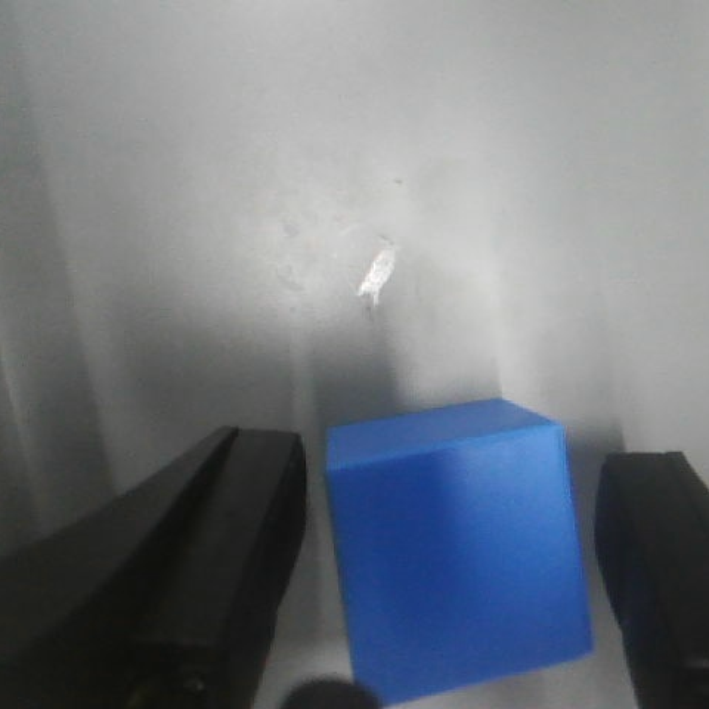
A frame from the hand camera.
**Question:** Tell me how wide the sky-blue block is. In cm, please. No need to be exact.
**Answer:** 3 cm

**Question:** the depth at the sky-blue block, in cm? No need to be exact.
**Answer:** 11 cm

